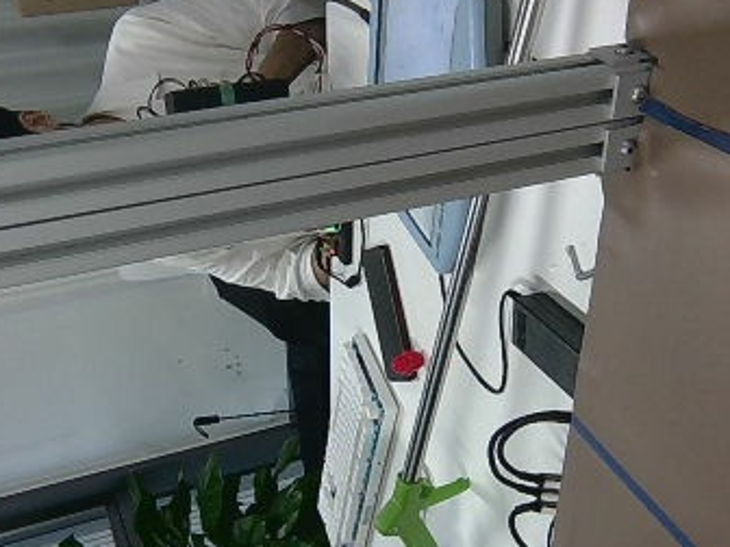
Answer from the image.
Operator: Report the depth value at the spot at (146, 148).
1) 0.453 m 2) 0.242 m
Robot: 1)
Operator: How far back from the lens is the spot at (702, 98)?
1) 0.512 m 2) 1.813 m 3) 0.780 m 4) 1.189 m
Robot: 1)
Operator: What's the as-the-crow-flies distance from the spot at (350, 539) to the spot at (146, 148)?
1) 5.956 m 2) 3.381 m 3) 1.919 m 4) 1.089 m
Robot: 4)
Operator: Is the spot at (177, 20) located more distant from the camera compared to the spot at (726, 472)?
1) No 2) Yes
Robot: 2)
Operator: distance camera the spot at (74, 220)
1) 4.385 m 2) 0.968 m 3) 0.455 m 4) 2.060 m
Robot: 3)
